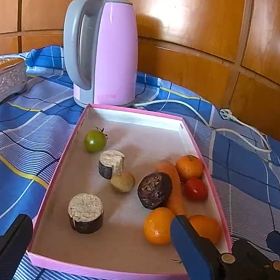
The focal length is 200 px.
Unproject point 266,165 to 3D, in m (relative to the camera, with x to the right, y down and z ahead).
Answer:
(0.289, 0.045, 0.382)

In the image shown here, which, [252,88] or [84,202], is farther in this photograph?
[252,88]

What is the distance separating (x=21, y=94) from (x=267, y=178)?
1.984 ft

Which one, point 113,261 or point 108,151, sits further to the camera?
point 108,151

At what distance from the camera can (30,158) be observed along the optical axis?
0.248 meters

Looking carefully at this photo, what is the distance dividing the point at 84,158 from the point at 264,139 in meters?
0.474

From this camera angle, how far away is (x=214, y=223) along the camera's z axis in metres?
0.181

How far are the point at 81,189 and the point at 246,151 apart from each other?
0.348 meters

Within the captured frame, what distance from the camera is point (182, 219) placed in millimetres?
102

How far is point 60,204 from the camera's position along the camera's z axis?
7.59 inches

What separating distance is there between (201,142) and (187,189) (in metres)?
0.168

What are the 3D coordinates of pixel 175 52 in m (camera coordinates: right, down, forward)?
(0.108, -0.247, 0.521)

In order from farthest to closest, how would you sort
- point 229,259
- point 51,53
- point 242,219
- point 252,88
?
point 51,53 > point 252,88 > point 242,219 > point 229,259

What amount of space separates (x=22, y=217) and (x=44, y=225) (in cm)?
9.1

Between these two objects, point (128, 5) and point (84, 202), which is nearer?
point (84, 202)

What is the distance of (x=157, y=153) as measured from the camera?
1.027 feet

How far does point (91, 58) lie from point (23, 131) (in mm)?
185

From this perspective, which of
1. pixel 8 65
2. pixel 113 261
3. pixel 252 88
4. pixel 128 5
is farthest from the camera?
pixel 252 88

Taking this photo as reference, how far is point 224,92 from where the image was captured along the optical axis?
1.758ft

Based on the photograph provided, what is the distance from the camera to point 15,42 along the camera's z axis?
0.610m

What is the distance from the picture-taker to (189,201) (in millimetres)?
238

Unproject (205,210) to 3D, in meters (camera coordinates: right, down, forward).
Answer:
(0.084, 0.083, 0.226)

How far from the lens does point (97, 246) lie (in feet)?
0.541
